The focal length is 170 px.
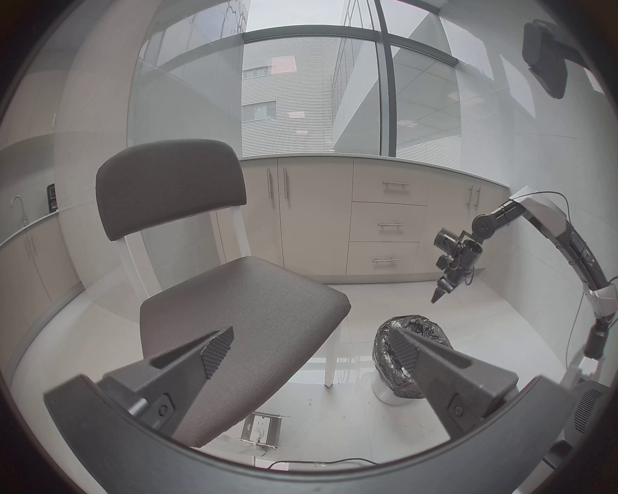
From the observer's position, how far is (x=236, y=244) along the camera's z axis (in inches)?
36.88

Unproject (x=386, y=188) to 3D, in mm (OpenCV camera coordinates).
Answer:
(400, -305, 784)

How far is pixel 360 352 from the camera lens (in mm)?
631

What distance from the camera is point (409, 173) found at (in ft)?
2.434

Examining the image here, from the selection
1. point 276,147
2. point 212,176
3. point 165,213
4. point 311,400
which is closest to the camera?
point 165,213

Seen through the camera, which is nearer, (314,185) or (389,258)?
(314,185)

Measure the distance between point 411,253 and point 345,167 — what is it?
647mm

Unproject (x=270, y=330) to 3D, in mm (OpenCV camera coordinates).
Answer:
(-62, 135, 252)

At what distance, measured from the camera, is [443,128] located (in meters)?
0.985

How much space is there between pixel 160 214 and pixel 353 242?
860 millimetres

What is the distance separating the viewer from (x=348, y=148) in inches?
46.26

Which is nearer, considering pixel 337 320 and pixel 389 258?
pixel 337 320

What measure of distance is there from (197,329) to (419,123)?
1.755 m

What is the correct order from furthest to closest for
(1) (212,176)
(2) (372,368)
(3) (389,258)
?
1. (3) (389,258)
2. (2) (372,368)
3. (1) (212,176)

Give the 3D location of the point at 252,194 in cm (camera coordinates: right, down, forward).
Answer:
(-28.9, -27.4, 81.8)

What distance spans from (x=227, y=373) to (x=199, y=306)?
17.1 centimetres

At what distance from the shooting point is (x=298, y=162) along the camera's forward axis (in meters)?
0.755

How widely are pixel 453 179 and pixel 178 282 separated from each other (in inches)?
59.72

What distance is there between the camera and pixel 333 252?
0.945m

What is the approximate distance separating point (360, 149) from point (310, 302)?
1.303 m

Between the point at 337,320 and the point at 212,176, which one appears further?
the point at 212,176

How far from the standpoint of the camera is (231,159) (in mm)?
413

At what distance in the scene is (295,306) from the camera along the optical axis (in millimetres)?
305
